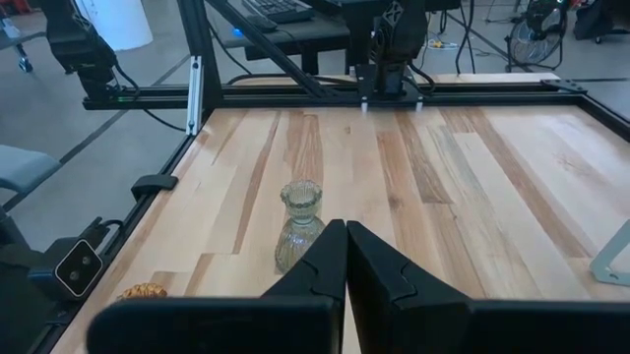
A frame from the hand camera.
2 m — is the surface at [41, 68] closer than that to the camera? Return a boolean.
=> False
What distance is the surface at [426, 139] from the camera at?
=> 544 mm
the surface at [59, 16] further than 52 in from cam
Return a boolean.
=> False
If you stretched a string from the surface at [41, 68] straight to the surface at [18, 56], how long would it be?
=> 313 mm
